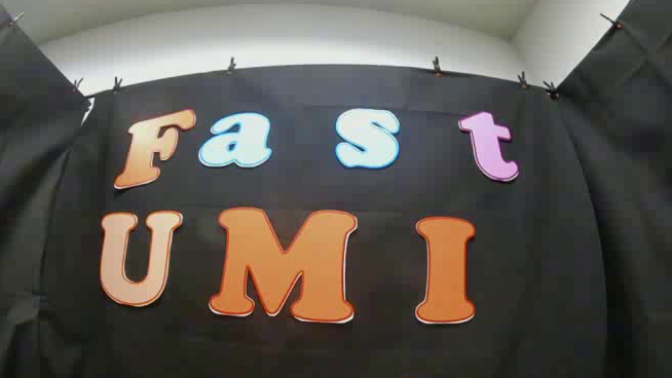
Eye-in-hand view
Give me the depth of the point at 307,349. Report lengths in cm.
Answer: 72.8 centimeters
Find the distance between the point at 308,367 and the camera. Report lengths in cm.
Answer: 70.7 centimeters
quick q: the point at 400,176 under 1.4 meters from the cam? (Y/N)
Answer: Y
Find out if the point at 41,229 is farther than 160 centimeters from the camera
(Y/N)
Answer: N
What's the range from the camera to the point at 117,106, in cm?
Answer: 120.6 centimeters
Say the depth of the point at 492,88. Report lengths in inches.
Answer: 42.8 inches
